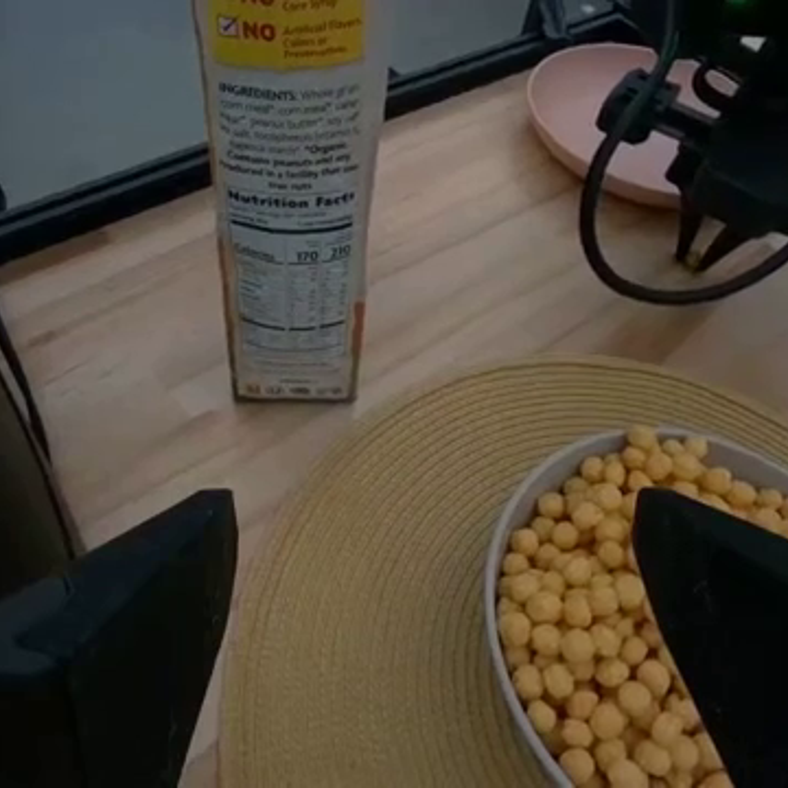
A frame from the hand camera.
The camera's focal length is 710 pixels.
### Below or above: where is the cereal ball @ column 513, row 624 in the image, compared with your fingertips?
Below.

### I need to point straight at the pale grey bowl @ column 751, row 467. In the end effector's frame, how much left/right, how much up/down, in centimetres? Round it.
15 cm to the right, 7 cm down.

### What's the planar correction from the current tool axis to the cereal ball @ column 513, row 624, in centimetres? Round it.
4 cm to the right, 10 cm down.

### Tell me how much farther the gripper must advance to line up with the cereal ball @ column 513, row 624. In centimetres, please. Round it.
11 cm.

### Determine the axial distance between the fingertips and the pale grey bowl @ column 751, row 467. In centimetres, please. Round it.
18 cm.

